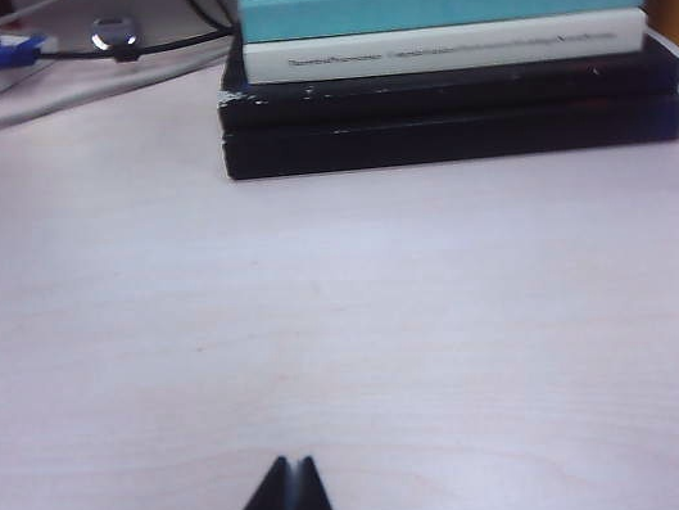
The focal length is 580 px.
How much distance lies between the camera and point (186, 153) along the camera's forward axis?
0.412 m

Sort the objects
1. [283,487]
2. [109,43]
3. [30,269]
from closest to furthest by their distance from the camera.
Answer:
[283,487]
[30,269]
[109,43]

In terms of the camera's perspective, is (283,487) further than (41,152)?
No

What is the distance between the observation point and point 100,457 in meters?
0.231

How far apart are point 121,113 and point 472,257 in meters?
0.317

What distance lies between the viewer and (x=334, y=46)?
1.186 feet

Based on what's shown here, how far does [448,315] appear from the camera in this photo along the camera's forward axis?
0.898ft

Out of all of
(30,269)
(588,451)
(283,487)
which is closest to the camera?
(283,487)

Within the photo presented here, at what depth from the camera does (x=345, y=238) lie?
0.325 m

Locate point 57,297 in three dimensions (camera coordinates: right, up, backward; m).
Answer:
(-0.145, -0.022, -0.305)

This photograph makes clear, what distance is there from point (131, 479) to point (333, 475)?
75 mm

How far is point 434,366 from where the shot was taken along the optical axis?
0.251m

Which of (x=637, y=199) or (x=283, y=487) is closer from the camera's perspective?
(x=283, y=487)

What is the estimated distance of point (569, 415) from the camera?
0.228m

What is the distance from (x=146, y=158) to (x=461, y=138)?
0.217 m

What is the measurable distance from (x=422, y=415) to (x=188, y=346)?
0.112m

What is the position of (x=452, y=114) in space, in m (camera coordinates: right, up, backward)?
(0.071, 0.088, -0.366)

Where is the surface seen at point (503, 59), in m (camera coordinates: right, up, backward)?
(0.105, 0.124, -0.368)

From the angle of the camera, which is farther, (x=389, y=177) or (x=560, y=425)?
(x=389, y=177)

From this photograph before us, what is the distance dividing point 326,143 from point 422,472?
0.216 metres

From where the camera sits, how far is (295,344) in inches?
10.52

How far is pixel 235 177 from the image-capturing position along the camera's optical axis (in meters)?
0.378

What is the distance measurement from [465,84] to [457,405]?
0.682 ft
